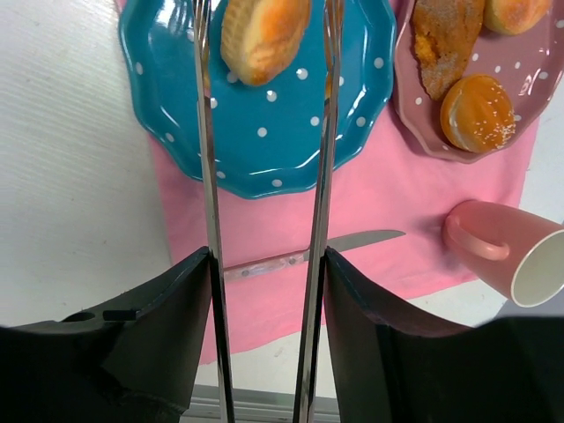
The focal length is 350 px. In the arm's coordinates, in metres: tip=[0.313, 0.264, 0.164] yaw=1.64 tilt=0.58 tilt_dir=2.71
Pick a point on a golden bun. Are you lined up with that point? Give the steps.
Golden bun: pixel (506, 17)
Spot straight below the gripper: (222, 177)
Gap right in the image ≈ 0.225 m
Gap up in the image ≈ 0.118 m
Image right, in the arm's axes = (cos(yaw), sin(yaw)) = (cos(1.64), sin(1.64)) = (-0.069, 0.998)
Image up, in the arm's axes = (-sin(yaw), cos(yaw)) = (-0.998, -0.069)
Move = gap right * image right + gap up * image up = 0.225 * (-0.069, 0.998) + 0.118 * (-0.998, -0.069) = (-0.133, 0.216) m
New position = tip + move = (0.313, 0.264) + (-0.133, 0.216) = (0.180, 0.480) m
Length of the move = sqrt((-0.133)^2 + 0.216^2) = 0.254 m
Lined up (within 0.02 m)? 0.254 >= 0.02, so no
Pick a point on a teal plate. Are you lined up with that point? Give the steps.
Teal plate: pixel (267, 125)
Spot straight below the gripper: (222, 177)
Gap right in the image ≈ 0.039 m
Gap up in the image ≈ 0.036 m
Image right, in the arm's axes = (cos(yaw), sin(yaw)) = (cos(1.64), sin(1.64)) = (-0.069, 0.998)
Image up, in the arm's axes = (-sin(yaw), cos(yaw)) = (-0.998, -0.069)
Move = gap right * image right + gap up * image up = 0.039 * (-0.069, 0.998) + 0.036 * (-0.998, -0.069) = (-0.039, 0.036) m
New position = tip + move = (0.313, 0.264) + (-0.039, 0.036) = (0.274, 0.300) m
Length of the move = sqrt((-0.039)^2 + 0.036^2) = 0.053 m
Lined up (within 0.02 m)? 0.053 >= 0.02, so no
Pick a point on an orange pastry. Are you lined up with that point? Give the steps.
Orange pastry: pixel (477, 109)
Spot straight below the gripper: (222, 177)
Gap right in the image ≈ 0.204 m
Gap up in the image ≈ 0.049 m
Image right, in the arm's axes = (cos(yaw), sin(yaw)) = (cos(1.64), sin(1.64)) = (-0.069, 0.998)
Image up, in the arm's axes = (-sin(yaw), cos(yaw)) = (-0.998, -0.069)
Move = gap right * image right + gap up * image up = 0.204 * (-0.069, 0.998) + 0.049 * (-0.998, -0.069) = (-0.063, 0.200) m
New position = tip + move = (0.313, 0.264) + (-0.063, 0.200) = (0.250, 0.464) m
Length of the move = sqrt((-0.063)^2 + 0.200^2) = 0.210 m
Lined up (within 0.02 m)? 0.210 >= 0.02, so no
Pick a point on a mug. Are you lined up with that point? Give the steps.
Mug: pixel (512, 247)
Spot straight below the gripper: (222, 177)
Gap right in the image ≈ 0.243 m
Gap up in the image ≈ -0.066 m
Image right, in the arm's axes = (cos(yaw), sin(yaw)) = (cos(1.64), sin(1.64)) = (-0.069, 0.998)
Image up, in the arm's axes = (-sin(yaw), cos(yaw)) = (-0.998, -0.069)
Move = gap right * image right + gap up * image up = 0.243 * (-0.069, 0.998) + (-0.066) * (-0.998, -0.069) = (0.049, 0.247) m
New position = tip + move = (0.313, 0.264) + (0.049, 0.247) = (0.362, 0.511) m
Length of the move = sqrt(0.049^2 + 0.247^2) = 0.252 m
Lined up (within 0.02 m)? 0.252 >= 0.02, so no
